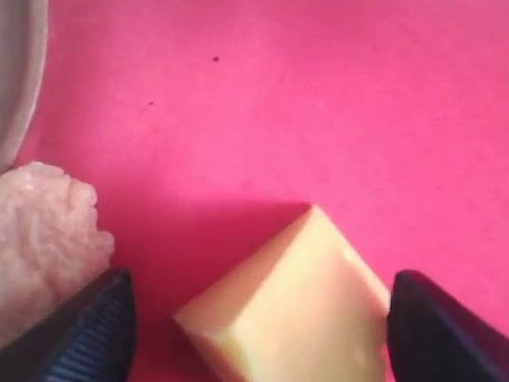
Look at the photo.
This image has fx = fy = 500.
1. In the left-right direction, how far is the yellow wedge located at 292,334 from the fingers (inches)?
right by 0.2 in
